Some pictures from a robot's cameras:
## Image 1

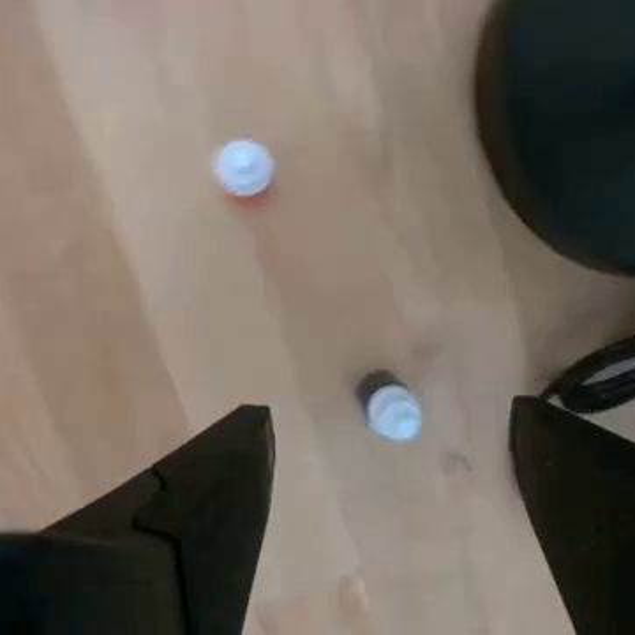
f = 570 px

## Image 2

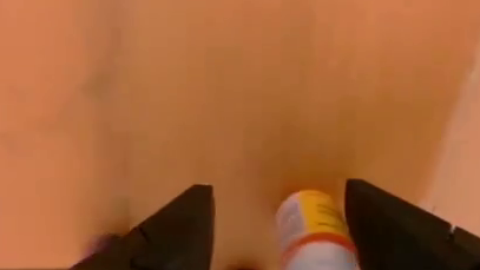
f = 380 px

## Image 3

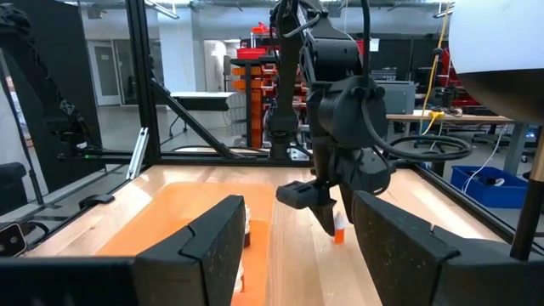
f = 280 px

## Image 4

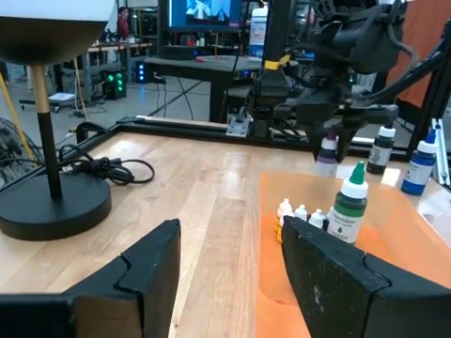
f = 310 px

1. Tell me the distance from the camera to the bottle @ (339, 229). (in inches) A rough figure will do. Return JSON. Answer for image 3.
{"value_in": 17}
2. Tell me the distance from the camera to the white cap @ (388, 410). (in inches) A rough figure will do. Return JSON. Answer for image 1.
{"value_in": 8}
